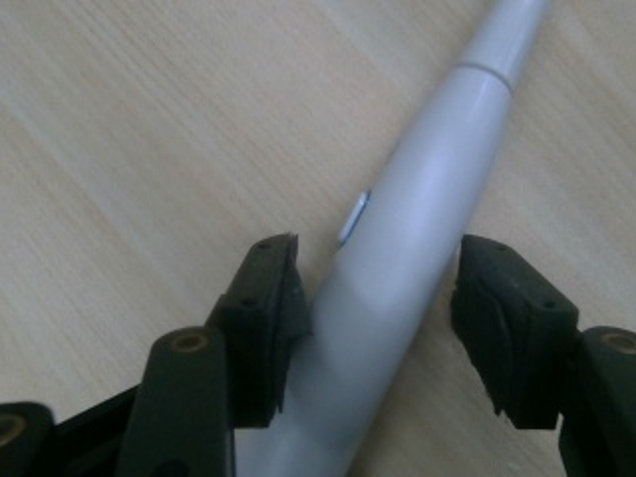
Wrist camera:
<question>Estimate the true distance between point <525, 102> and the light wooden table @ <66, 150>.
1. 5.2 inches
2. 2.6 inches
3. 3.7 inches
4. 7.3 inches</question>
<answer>1</answer>
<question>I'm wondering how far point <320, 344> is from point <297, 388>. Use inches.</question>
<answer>0.4 inches</answer>
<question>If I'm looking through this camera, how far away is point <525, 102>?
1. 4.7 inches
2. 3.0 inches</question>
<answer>1</answer>
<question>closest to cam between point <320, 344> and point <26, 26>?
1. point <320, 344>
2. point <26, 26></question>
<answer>1</answer>
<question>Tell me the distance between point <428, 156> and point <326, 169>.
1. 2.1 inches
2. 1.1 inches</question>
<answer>2</answer>
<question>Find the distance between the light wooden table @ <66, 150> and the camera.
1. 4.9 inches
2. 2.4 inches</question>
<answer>1</answer>
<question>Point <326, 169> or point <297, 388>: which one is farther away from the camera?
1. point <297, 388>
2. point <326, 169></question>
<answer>2</answer>
